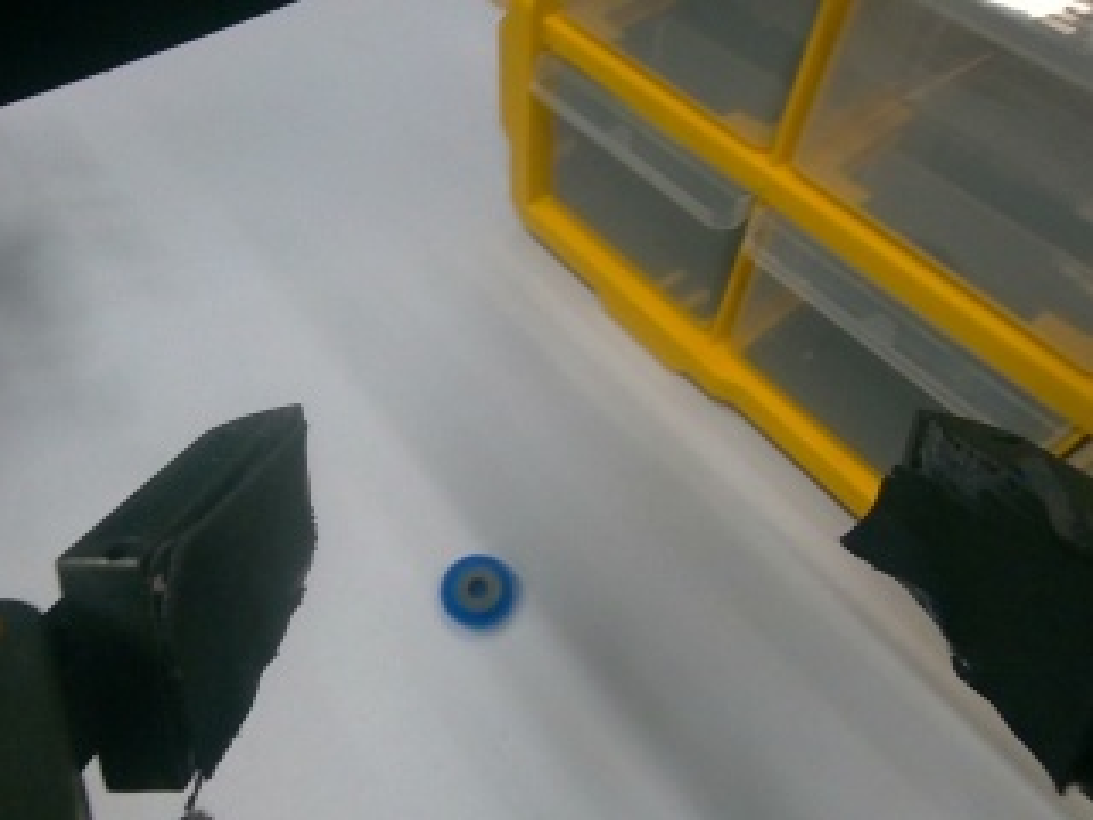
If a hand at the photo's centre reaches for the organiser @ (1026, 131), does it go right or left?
right
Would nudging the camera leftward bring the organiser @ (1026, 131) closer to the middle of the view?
no
